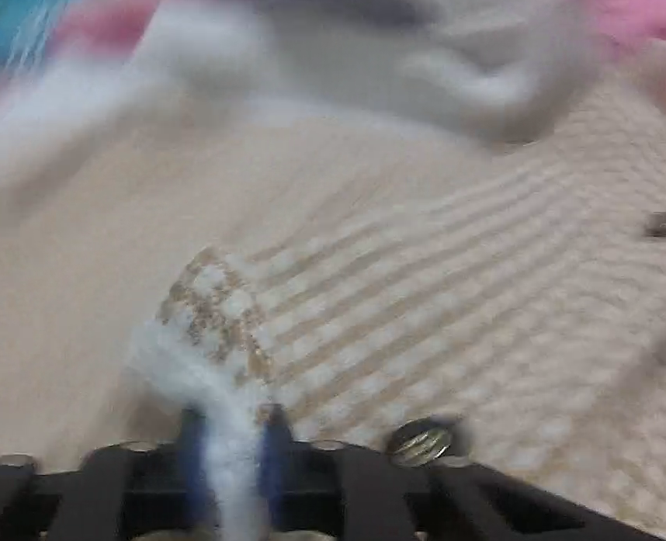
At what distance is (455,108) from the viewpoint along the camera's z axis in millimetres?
466

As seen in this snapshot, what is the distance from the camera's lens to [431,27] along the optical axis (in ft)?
1.51

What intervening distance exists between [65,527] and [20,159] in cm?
34.6

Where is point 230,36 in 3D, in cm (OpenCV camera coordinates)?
(-9.1, -22.5, 51.9)

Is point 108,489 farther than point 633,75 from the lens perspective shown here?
No

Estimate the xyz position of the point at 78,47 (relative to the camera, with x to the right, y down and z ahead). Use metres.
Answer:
(-0.303, -0.280, 0.628)

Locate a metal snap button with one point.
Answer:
(419,447)

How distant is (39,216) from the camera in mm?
303

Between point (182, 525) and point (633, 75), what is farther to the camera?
point (633, 75)

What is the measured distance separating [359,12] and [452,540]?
1.576 feet

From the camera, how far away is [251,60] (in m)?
0.52

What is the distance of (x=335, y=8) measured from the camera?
19.12 inches

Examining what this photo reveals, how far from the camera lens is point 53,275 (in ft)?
0.85

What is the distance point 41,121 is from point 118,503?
0.39 metres

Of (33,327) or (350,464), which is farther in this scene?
(33,327)

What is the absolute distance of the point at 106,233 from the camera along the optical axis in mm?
298

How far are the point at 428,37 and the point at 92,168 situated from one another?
0.29 metres

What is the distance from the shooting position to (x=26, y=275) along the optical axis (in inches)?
10.13
